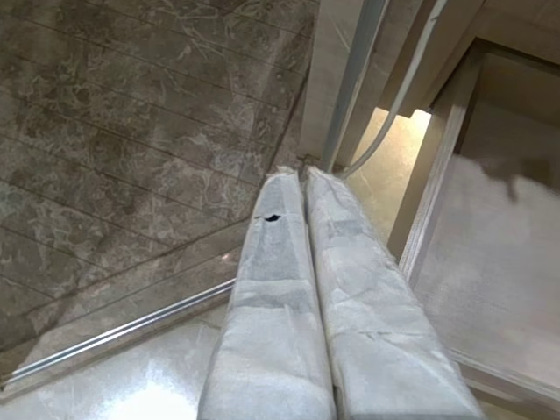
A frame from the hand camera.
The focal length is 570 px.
- Is the distance from the camera to the spot at pixel <493, 75> smaller than the distance from the camera to the spot at pixel <200, 208>? (Y/N)
= Y
- Report the depth value at the spot at pixel <257, 161>. Give it in centimeters. Number only.
= 102.5
- the depth at the spot at pixel <72, 29>, in centimeters? Number only.
= 106.1
- Give the depth of the spot at pixel <169, 50> relative to the camera. Give it in centimeters. Number only.
= 106.5
- More than 50 cm between the camera and the spot at pixel <81, 154>? (Y/N)
= Y
- How far is the spot at pixel <258, 17> from me, looking through this camera, in centimeters? Number only.
= 109.7
